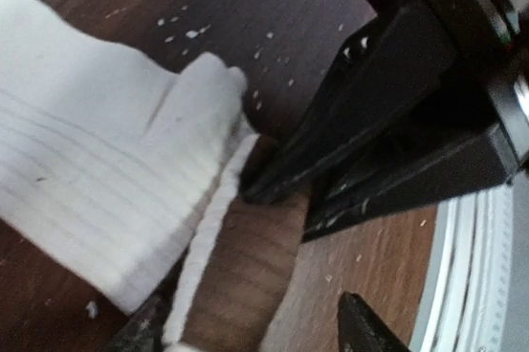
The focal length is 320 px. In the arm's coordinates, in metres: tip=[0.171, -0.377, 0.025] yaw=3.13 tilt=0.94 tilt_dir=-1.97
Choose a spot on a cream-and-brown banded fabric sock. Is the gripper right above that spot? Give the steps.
Cream-and-brown banded fabric sock: at (239, 261)
Spot straight below the gripper: (254, 310)
Offset right in the picture ≈ -0.009 m
Offset up in the picture ≈ 0.016 m
Picture right, in the arm's axes = (cos(yaw), sin(yaw)) = (cos(3.13), sin(3.13)) = (-1.000, 0.012)
Picture up, in the arm's axes = (-sin(yaw), cos(yaw)) = (-0.012, -1.000)
Move = offset right × picture right + offset up × picture up = -0.009 × (-1.000, 0.012) + 0.016 × (-0.012, -1.000) = (0.009, -0.016) m
Goal = tip + move = (0.171, -0.377) + (0.009, -0.016) = (0.180, -0.393) m
Distance to move = √(0.009² + (-0.016)²) = 0.018 m
Lined up (within 0.02 m)? 0.018 < 0.02, so yes
